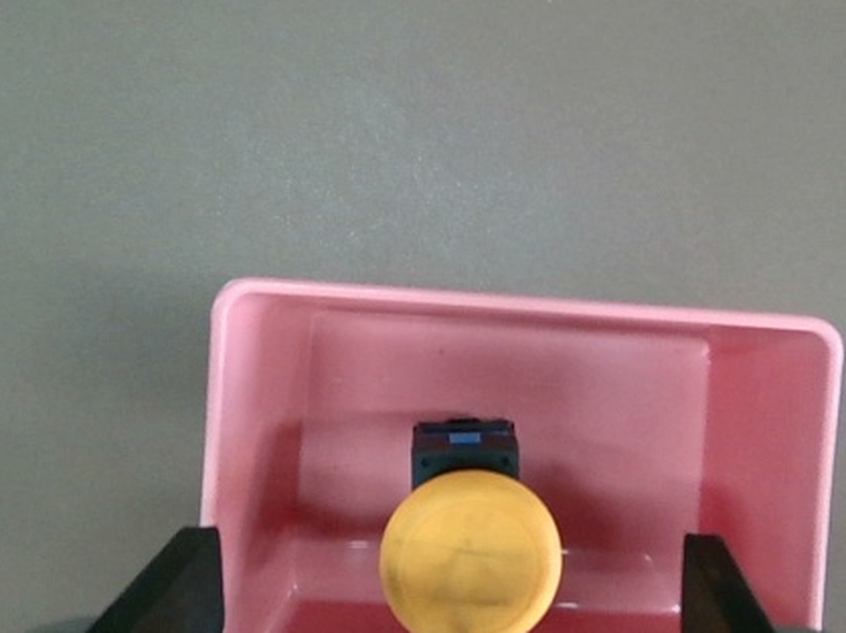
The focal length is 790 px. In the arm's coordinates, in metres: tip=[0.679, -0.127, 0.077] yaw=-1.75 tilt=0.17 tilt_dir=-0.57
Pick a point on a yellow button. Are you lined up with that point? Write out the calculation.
Yellow button: pixel (470, 567)
Where the gripper would land: (459, 552)
Offset right in the picture ~ 0.003 m
Offset up in the picture ~ -0.003 m
Picture right, in the arm's axes = (cos(yaw), sin(yaw)) = (cos(-1.75), sin(-1.75)) = (-0.178, -0.984)
Picture up, in the arm's axes = (-sin(yaw), cos(yaw)) = (0.984, -0.178)
Move = offset right * picture right + offset up * picture up = 0.003 * (-0.178, -0.984) + (-0.003) * (0.984, -0.178) = (-0.003, -0.002) m
Goal = tip + move = (0.679, -0.127) + (-0.003, -0.002) = (0.676, -0.129) m
Distance to move = sqrt((-0.003)**2 + (-0.002)**2) = 0.004 m
Lined up (within 0.02 m)? 0.004 < 0.02, so yes
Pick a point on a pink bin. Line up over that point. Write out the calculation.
Pink bin: pixel (770, 387)
Where the gripper would land: (459, 552)
Offset right in the picture ~ 0.084 m
Offset up in the picture ~ 0.028 m
Picture right, in the arm's axes = (cos(yaw), sin(yaw)) = (cos(-1.75), sin(-1.75)) = (-0.178, -0.984)
Picture up, in the arm's axes = (-sin(yaw), cos(yaw)) = (0.984, -0.178)
Move = offset right * picture right + offset up * picture up = 0.084 * (-0.178, -0.984) + 0.028 * (0.984, -0.178) = (0.013, -0.088) m
Goal = tip + move = (0.679, -0.127) + (0.013, -0.088) = (0.692, -0.215) m
Distance to move = sqrt(0.013**2 + (-0.088)**2) = 0.089 m
Already lined up (within 0.02 m)? 0.089 >= 0.02, so no
